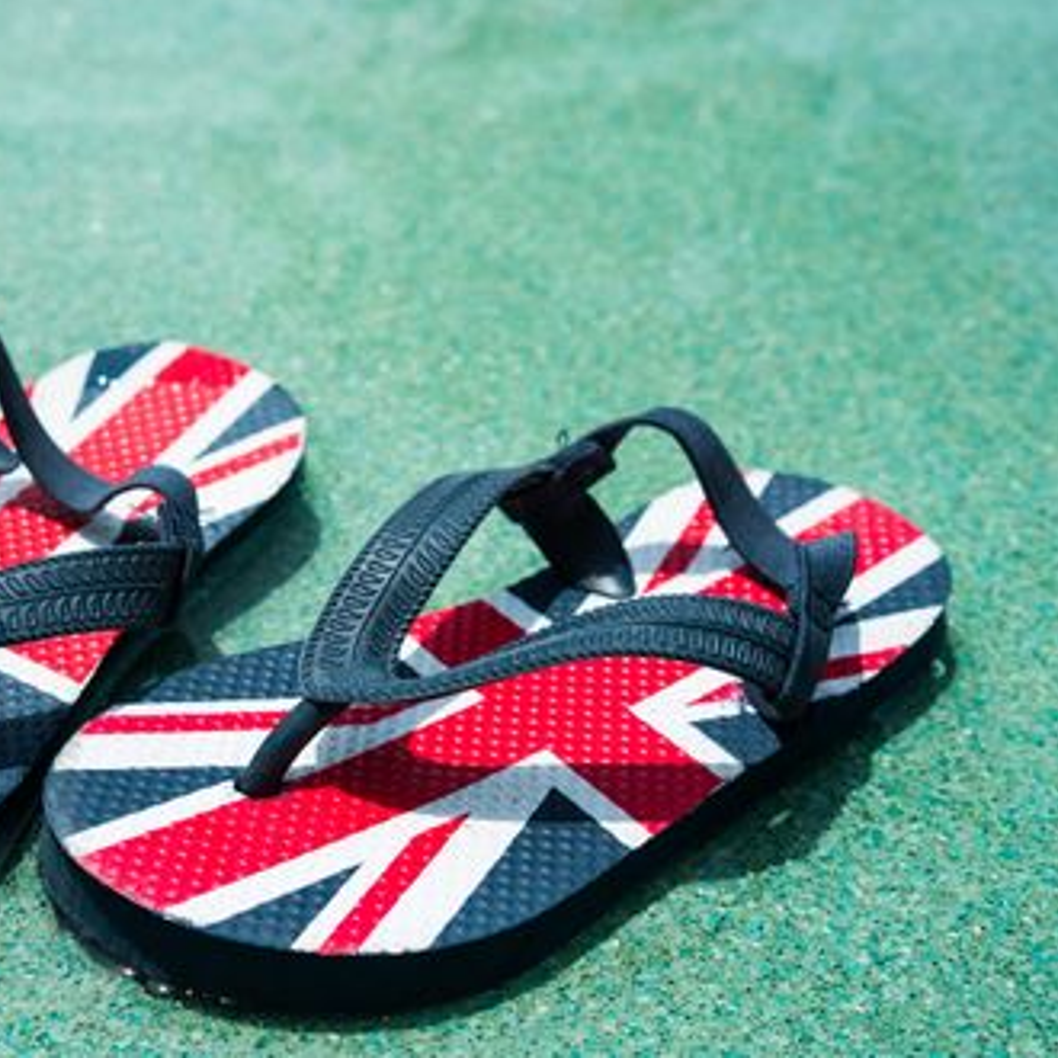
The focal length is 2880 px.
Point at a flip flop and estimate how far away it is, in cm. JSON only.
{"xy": [485, 729], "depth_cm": 52.7}
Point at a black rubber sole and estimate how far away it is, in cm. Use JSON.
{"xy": [437, 966], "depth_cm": 47.9}
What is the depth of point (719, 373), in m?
0.661
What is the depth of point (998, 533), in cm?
60.4
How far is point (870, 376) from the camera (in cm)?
65.8
